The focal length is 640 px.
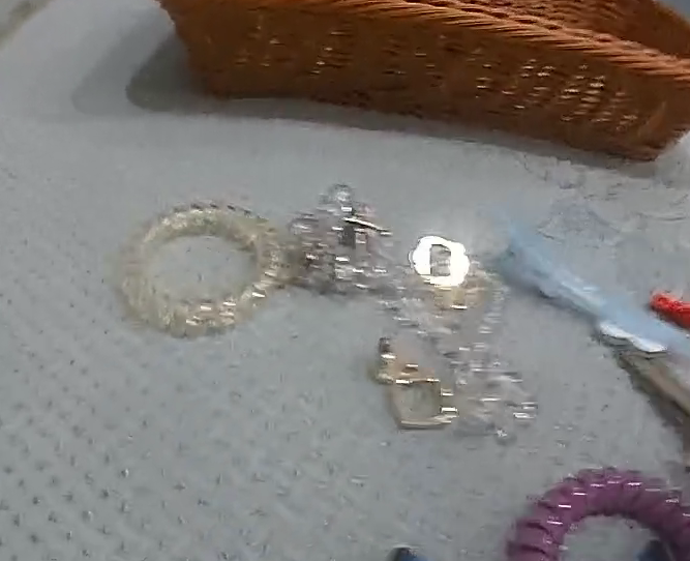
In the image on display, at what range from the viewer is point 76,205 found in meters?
0.213

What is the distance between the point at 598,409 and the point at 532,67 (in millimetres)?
159

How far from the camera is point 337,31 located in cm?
24.8

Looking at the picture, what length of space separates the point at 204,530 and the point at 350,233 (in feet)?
0.353

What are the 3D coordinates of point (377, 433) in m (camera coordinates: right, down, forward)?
(0.007, 0.036, 0.147)

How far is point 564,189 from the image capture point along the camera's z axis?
0.252 metres

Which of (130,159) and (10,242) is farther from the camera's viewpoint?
(130,159)

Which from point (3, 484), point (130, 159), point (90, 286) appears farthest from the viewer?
point (130, 159)

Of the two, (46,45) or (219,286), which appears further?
(46,45)

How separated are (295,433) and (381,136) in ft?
0.513

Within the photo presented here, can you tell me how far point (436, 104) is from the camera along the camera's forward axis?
28.1 cm

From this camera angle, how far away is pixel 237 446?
141 millimetres

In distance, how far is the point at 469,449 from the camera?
0.476ft

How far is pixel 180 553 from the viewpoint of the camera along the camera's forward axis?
0.392ft

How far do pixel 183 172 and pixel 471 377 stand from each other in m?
0.135

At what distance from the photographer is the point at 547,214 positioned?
0.762 feet

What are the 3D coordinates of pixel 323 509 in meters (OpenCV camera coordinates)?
(-0.006, 0.048, 0.130)

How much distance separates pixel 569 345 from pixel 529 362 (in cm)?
1.6

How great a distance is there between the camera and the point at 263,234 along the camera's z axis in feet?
0.667

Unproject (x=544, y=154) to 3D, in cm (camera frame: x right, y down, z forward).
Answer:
(8.7, -5.9, 27.6)

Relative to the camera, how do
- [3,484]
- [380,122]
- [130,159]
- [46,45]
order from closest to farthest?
1. [3,484]
2. [130,159]
3. [380,122]
4. [46,45]

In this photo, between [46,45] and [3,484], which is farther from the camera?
[46,45]

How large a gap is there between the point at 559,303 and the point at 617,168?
124 millimetres
